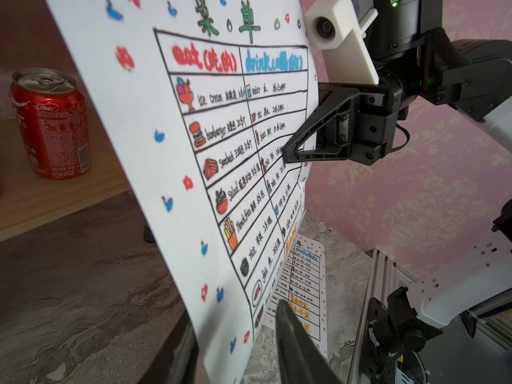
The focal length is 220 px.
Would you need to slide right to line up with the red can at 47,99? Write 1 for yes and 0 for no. 0
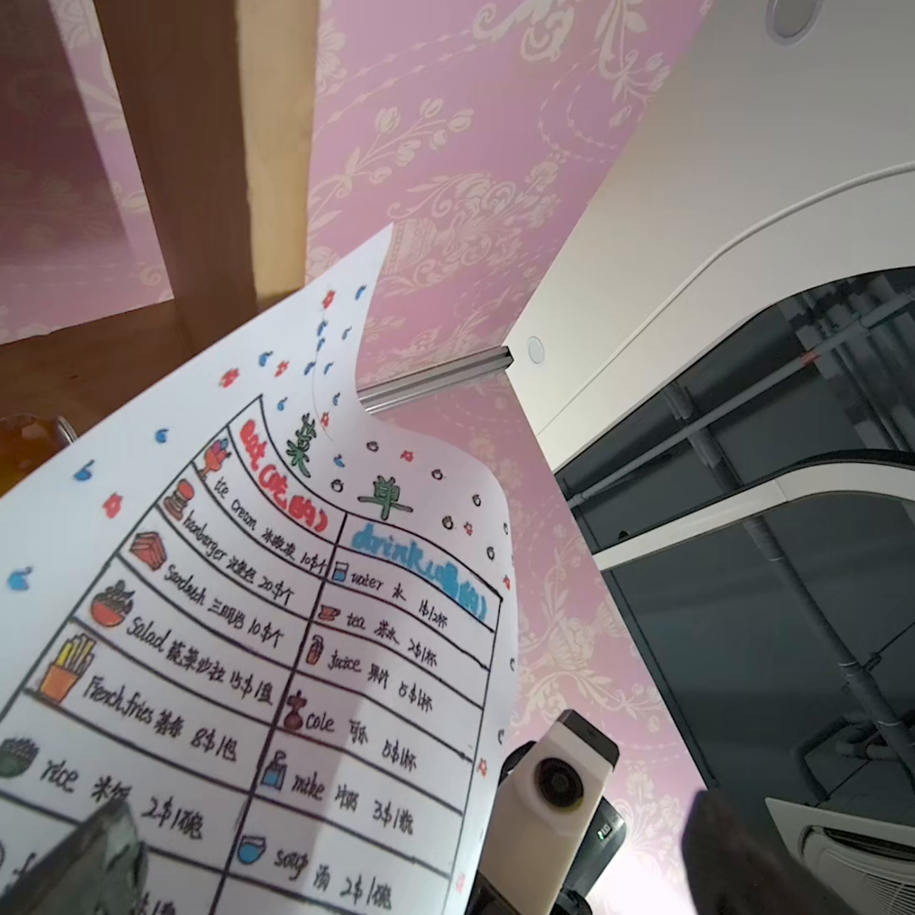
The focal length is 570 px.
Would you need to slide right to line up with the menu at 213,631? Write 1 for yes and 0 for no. 0
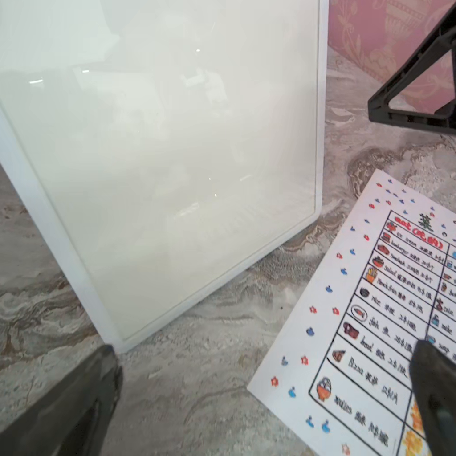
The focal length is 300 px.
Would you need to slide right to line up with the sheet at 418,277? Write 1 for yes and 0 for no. 1
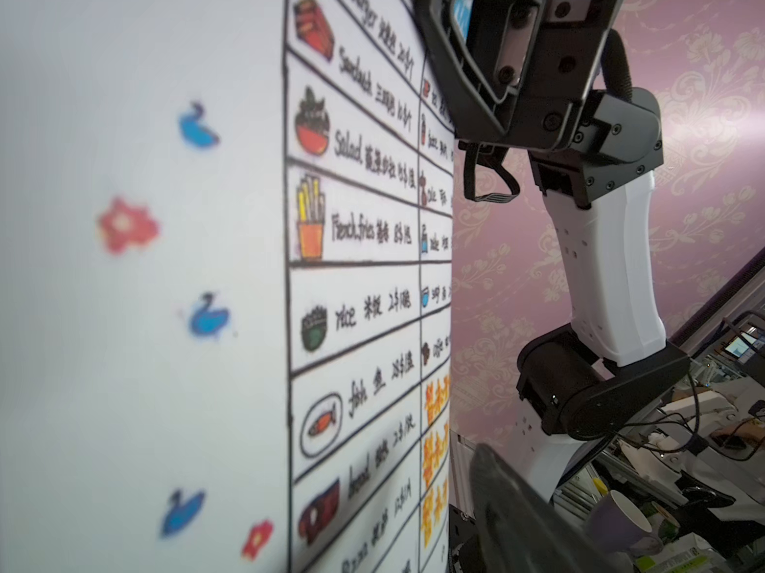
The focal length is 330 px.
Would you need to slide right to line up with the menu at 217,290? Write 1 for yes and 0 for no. 0
